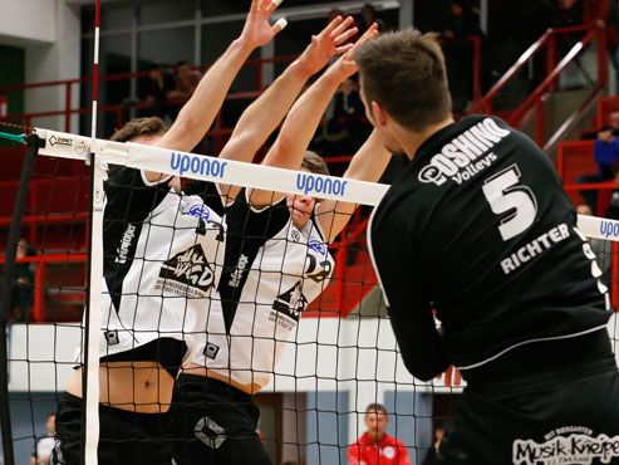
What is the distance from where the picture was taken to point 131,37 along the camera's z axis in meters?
21.4

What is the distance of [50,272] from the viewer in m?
15.8

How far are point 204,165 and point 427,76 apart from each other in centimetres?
174

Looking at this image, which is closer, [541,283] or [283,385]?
[541,283]

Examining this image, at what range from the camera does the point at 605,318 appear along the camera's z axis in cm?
310

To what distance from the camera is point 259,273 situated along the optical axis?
5.20 metres

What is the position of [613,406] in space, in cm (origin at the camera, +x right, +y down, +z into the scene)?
(71, 41, 306)

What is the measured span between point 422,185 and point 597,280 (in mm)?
480

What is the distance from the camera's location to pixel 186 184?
17.3ft

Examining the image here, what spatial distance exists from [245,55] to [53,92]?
1633cm

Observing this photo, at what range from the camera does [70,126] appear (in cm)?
2058

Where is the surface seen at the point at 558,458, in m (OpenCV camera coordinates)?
(0.58, 0.53, 3.06)

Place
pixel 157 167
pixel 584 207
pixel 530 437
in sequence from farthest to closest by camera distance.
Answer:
pixel 584 207 → pixel 157 167 → pixel 530 437

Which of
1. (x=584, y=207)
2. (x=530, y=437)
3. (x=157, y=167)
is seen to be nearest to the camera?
(x=530, y=437)

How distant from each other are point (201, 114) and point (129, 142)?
28cm

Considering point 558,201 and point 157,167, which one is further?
point 157,167

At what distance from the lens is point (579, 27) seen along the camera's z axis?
1559 centimetres

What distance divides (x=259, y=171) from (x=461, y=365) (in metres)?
1.93

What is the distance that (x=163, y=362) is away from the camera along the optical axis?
454 cm

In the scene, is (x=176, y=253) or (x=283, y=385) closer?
(x=176, y=253)

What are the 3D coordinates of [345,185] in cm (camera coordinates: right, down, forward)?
(15, -19, 533)

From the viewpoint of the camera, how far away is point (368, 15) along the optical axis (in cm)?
1590

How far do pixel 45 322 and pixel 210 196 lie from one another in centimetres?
998
